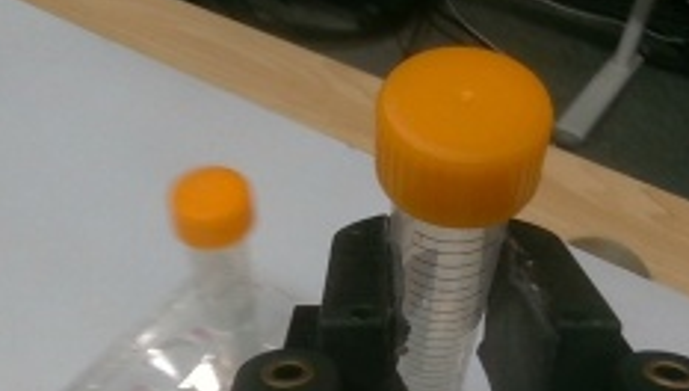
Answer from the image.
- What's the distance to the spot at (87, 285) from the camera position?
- Roughly 29.4 centimeters
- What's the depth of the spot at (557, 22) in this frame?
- Roughly 180.4 centimeters
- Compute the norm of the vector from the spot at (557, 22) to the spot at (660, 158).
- Roughly 60.0 centimeters
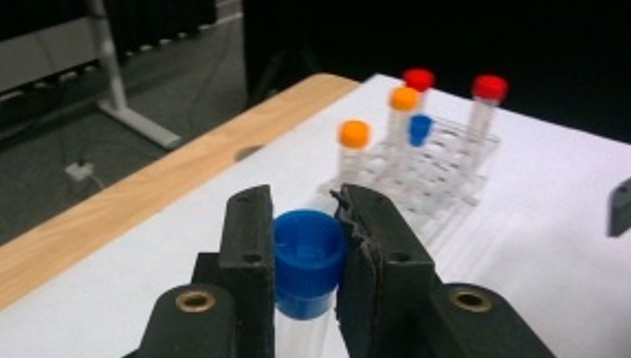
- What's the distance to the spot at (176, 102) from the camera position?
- Roughly 197.7 centimeters
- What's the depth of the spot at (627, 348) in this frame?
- Roughly 34.3 centimeters
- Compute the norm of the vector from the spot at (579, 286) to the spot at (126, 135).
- Roughly 166.2 centimeters
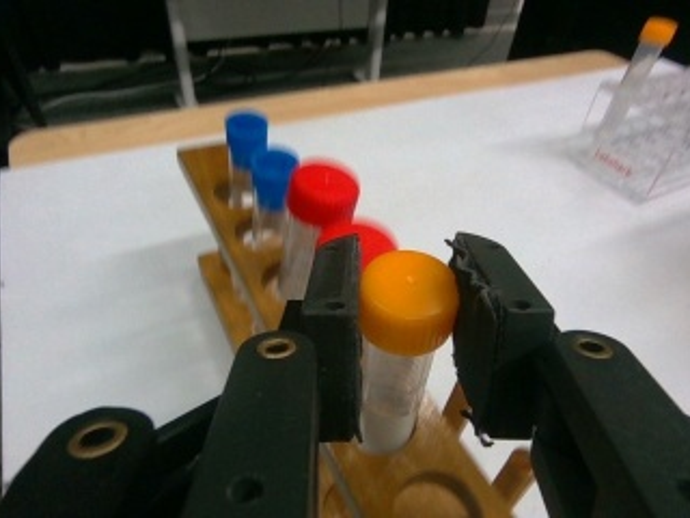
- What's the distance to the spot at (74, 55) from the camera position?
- Roughly 187.4 centimeters
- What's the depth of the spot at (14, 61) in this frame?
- Roughly 125.6 centimeters
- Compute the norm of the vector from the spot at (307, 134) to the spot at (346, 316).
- Roughly 37.1 centimeters
